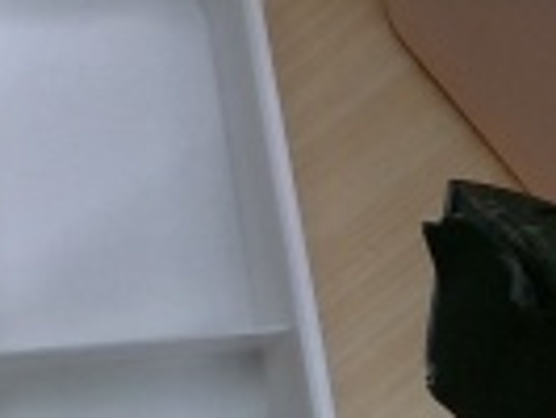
Question: depth of the point at (353, 73)
Reply in plain English.
Answer: The range from the camera to the point at (353, 73) is 0.25 metres.

Question: How much is the distance from the point at (278, 294) to the point at (261, 22)? Reply in plain English.
Answer: The direct distance between the point at (278, 294) and the point at (261, 22) works out to 0.07 metres.

Question: how far is the point at (474, 290) from the point at (165, 277) in real life
Reply in plain English.
Answer: The point at (165, 277) and the point at (474, 290) sit about 0.13 metres from each other.

Question: Is it the point at (165, 277) or the point at (474, 290) that's farther from the camera? Reply in plain English.
Answer: Of the point at (165, 277) and the point at (474, 290), the one with the larger depth is the point at (165, 277).

Question: Which of these two is further from the camera: the point at (445, 119), the point at (22, 340)? Reply in plain English.
Answer: Of the point at (445, 119) and the point at (22, 340), the one farther from the camera is the point at (445, 119).

Question: Would you say the point at (278, 294) sits under 0.1 metres away from the camera? Return a boolean.
Answer: False

Question: Tell me the distance from the viewpoint to the point at (261, 22). Reply in plain English.
Answer: The photo places the point at (261, 22) at a depth of 0.22 metres.

